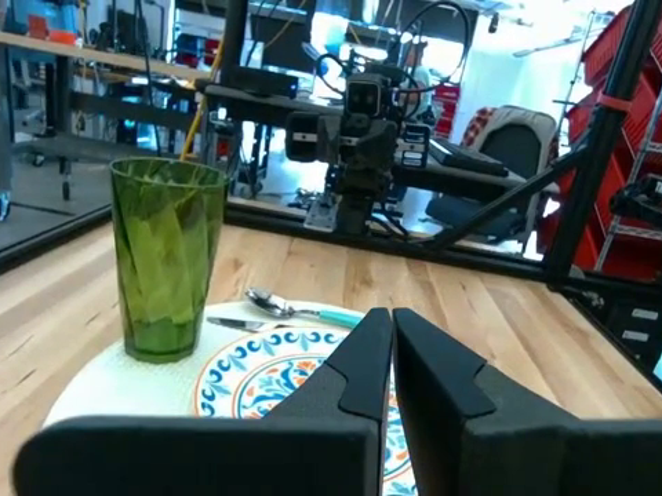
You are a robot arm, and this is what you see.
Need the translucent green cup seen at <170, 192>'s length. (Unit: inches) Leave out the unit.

6.7

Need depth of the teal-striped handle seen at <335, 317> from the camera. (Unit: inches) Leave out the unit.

19.2

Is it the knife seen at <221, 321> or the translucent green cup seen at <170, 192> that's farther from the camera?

knife

